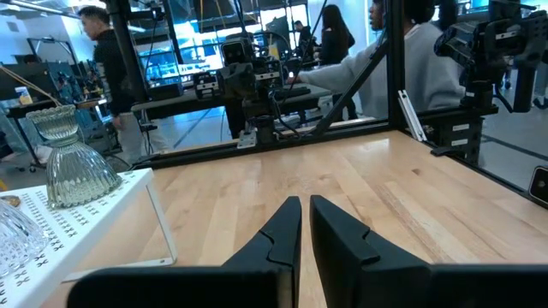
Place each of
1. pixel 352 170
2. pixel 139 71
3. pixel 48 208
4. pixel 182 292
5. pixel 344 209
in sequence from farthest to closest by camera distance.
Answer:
pixel 139 71
pixel 352 170
pixel 344 209
pixel 48 208
pixel 182 292

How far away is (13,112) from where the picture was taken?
339.5 centimetres

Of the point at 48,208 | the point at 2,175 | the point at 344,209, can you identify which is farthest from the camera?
the point at 2,175

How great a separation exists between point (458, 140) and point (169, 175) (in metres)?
0.792

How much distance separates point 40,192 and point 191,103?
78.7 cm

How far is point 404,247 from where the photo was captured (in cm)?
33.8

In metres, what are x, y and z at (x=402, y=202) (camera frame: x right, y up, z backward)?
(0.198, -0.071, -0.432)

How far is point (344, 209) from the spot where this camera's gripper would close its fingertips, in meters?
0.350

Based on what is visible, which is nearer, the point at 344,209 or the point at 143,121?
the point at 344,209

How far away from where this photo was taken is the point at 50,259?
0.188 metres

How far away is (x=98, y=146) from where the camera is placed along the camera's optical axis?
13.906ft

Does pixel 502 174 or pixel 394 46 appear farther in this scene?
pixel 502 174

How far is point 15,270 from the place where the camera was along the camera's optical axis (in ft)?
0.601

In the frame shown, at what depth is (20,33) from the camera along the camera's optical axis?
425.0cm

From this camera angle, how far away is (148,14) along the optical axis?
1.123m

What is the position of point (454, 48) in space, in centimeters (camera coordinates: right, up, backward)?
(50.5, 30.8, -77.8)

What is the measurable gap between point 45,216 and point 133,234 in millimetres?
220

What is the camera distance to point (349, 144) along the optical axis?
2.332ft

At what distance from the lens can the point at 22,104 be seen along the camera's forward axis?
11.239 ft

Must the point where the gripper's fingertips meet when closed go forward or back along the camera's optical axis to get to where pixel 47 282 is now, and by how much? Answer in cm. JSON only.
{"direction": "forward", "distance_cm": 6.3}

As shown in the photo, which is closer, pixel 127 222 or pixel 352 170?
pixel 127 222

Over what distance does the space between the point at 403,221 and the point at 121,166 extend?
2397mm

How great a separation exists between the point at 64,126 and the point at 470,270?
327 millimetres

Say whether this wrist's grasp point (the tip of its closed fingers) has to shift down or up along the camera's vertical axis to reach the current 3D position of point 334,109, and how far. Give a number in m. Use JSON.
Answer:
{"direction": "up", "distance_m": 0.147}

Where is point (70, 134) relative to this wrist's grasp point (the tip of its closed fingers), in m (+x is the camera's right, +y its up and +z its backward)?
(-0.210, 0.041, -0.158)

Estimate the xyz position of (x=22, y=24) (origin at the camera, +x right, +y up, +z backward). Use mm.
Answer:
(-3942, 2062, -4276)

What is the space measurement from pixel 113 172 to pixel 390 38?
68.0 cm
